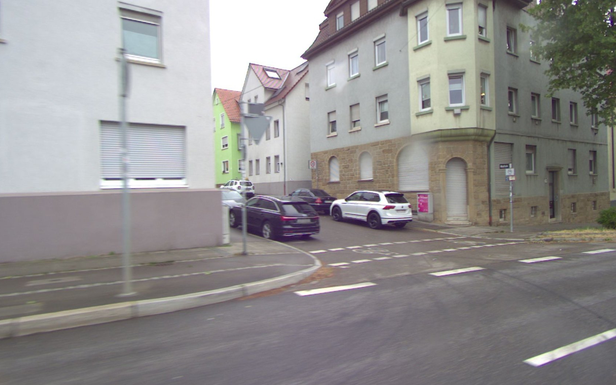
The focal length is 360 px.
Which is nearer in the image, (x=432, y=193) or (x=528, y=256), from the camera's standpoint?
(x=528, y=256)

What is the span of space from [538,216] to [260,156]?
73.4 ft

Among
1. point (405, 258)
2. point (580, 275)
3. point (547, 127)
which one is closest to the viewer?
point (580, 275)

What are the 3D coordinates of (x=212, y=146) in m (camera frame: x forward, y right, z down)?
(10.50, -2.83, -1.30)

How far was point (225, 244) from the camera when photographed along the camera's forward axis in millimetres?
10169

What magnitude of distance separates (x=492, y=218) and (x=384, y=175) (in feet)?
19.6

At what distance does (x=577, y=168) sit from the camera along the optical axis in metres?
24.7

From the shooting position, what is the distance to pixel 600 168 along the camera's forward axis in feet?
88.3

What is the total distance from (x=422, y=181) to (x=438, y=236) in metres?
6.21

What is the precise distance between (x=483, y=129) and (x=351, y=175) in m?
8.38

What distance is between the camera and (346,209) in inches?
691

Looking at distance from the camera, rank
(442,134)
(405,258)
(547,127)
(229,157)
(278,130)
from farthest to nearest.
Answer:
(229,157), (278,130), (547,127), (442,134), (405,258)

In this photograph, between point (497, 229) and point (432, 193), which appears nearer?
point (497, 229)

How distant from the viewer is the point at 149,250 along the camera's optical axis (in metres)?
9.21

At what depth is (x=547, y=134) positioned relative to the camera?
2231cm

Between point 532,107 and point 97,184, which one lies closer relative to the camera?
point 97,184

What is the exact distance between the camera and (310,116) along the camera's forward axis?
27041mm

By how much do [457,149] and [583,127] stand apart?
14101 mm

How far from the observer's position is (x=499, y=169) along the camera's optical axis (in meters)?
19.6

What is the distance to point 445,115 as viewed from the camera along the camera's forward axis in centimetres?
1734

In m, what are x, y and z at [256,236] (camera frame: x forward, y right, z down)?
(12.38, -1.79, 1.44)

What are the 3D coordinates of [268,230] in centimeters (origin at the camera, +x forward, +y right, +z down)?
(1277, -142, 130)

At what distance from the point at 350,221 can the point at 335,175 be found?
8.04 metres
